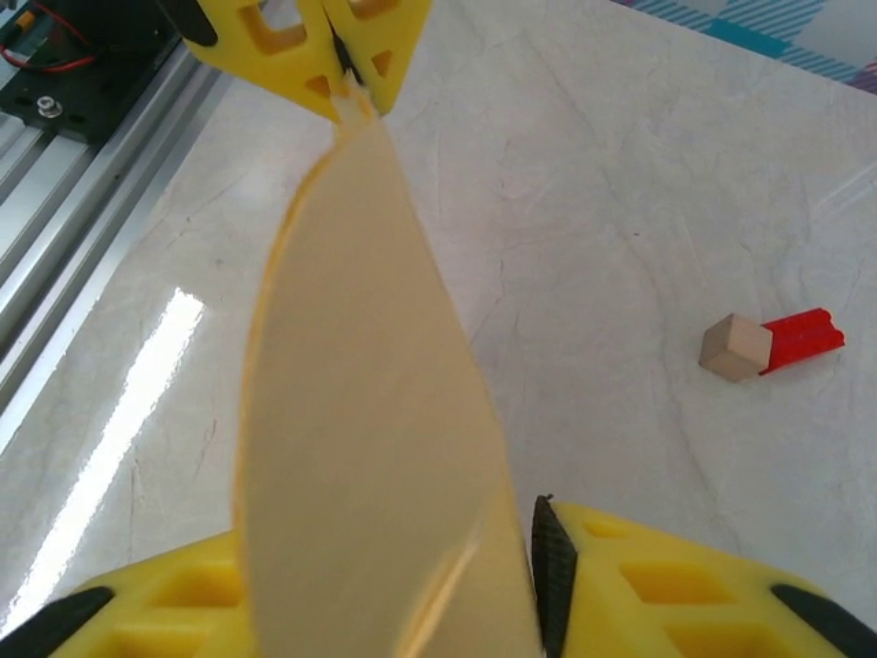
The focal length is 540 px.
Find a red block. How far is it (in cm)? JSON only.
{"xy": [805, 335], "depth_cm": 37.0}
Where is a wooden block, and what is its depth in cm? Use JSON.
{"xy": [735, 350], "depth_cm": 34.4}
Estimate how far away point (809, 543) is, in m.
0.330
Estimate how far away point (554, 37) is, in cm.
48.9
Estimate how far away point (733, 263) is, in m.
0.415
